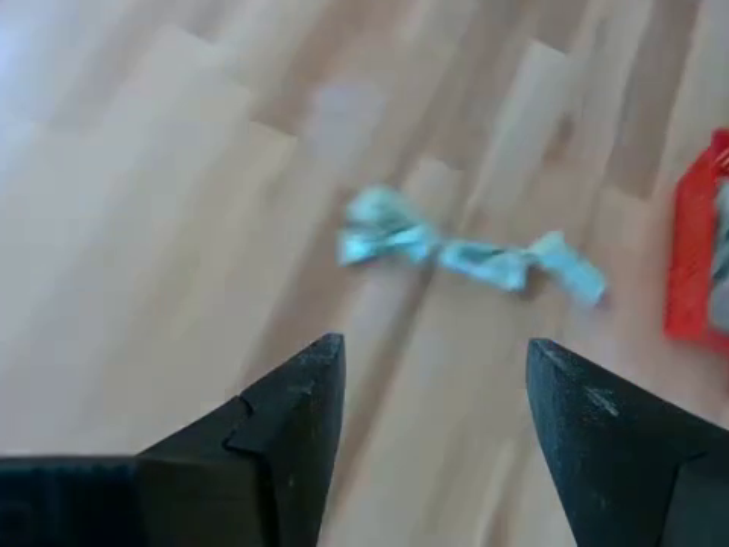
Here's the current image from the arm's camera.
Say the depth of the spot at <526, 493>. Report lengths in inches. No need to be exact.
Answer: 12 inches
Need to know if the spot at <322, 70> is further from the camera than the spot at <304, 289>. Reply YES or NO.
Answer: YES
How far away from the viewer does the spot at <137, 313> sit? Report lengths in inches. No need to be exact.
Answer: 12 inches
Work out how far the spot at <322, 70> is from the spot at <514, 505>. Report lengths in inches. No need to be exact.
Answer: 13 inches
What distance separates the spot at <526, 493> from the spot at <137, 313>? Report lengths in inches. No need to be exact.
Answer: 10 inches
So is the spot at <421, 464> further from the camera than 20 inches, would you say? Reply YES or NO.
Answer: NO
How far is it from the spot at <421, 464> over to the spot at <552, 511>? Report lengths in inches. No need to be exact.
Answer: 3 inches
